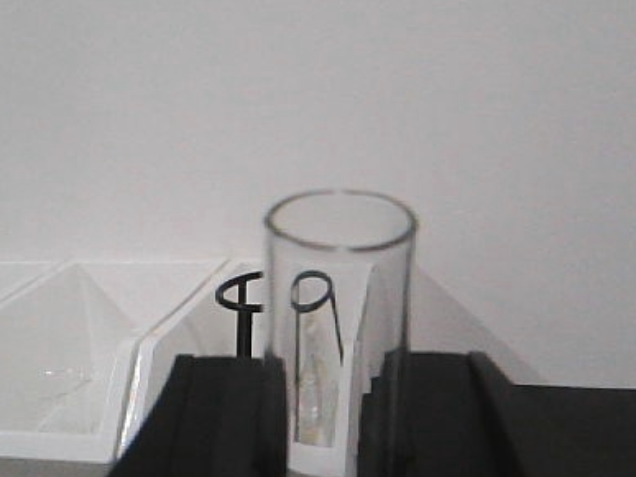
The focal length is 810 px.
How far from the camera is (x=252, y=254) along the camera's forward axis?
2.379 ft

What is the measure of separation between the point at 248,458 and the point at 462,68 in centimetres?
58.3

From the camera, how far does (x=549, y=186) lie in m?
0.648

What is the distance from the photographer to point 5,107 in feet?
2.426

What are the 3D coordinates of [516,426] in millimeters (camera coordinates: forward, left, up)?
(94, -23, -21)

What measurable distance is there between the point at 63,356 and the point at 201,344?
0.516 feet

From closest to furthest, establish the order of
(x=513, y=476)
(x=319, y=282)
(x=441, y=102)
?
(x=513, y=476) → (x=319, y=282) → (x=441, y=102)

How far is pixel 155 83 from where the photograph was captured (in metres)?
0.700

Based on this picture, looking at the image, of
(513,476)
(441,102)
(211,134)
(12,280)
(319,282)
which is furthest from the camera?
(12,280)

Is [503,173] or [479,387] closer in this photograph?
[479,387]

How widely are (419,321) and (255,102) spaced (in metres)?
0.235

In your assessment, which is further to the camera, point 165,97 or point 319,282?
point 165,97

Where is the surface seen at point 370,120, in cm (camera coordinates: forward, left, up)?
(66.6, -4.3, 9.7)

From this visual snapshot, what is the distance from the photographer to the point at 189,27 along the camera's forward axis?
2.228ft

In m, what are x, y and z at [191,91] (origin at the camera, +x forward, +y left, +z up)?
(0.695, 0.108, 0.126)

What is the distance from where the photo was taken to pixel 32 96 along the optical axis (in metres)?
0.730

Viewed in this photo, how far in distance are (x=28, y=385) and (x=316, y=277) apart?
0.605m

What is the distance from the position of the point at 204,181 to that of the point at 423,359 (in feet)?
2.033

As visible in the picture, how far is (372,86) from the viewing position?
658mm

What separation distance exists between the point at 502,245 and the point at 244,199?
0.734ft

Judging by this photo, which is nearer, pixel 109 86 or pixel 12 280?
pixel 109 86

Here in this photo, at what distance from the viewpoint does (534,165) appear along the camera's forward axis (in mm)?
646

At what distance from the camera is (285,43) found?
66.4cm
